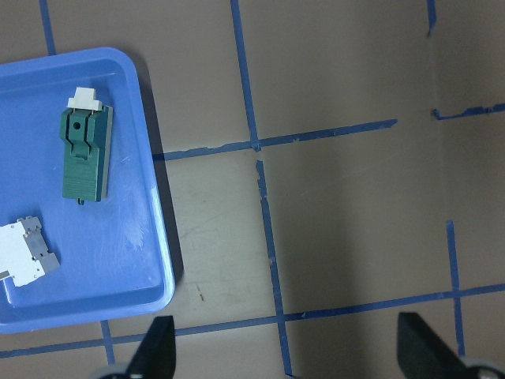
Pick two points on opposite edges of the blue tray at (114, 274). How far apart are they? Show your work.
True span ≈ 33.4 cm
Edge pixels: (51, 57), (89, 321)
Span in pixels = √((89 - 51)² + (321 - 57)²) = 267 px
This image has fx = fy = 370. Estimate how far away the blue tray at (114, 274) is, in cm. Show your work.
Distance from the camera = focal length · true span / span in pixels = 370 · 33.4 / 267 = 46.3 cm
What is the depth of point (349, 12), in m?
0.461
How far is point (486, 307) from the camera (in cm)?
49.9
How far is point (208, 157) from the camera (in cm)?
47.8
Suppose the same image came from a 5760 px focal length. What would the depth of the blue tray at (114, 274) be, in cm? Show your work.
Distance from the camera = focal length · true span / span in pixels = 5760 · 33.4 / 267 = 720.5 cm
